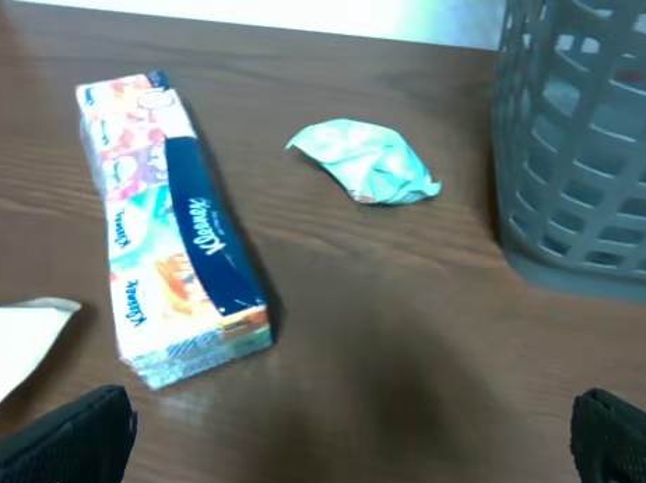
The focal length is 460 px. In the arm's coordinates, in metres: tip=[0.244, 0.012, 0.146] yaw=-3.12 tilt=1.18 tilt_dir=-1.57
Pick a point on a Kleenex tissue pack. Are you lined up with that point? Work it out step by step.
Kleenex tissue pack: pixel (188, 299)
Spot straight below the gripper: below the image
Offset right in the image ≈ -0.080 m
Offset up in the image ≈ 0.099 m
Image right, in the arm's axes = (cos(yaw), sin(yaw)) = (cos(-3.12), sin(-3.12)) = (-1.000, -0.022)
Image up, in the arm's axes = (-sin(yaw), cos(yaw)) = (0.022, -1.000)
Move = offset right * image right + offset up * image up = -0.080 * (-1.000, -0.022) + 0.099 * (0.022, -1.000) = (0.082, -0.097) m
Goal = tip + move = (0.244, 0.012) + (0.082, -0.097) = (0.326, -0.085) m
Distance to move = sqrt(0.082^2 + (-0.097)^2) = 0.127 m
Lined up (within 0.02 m)? 0.127 >= 0.02, so no
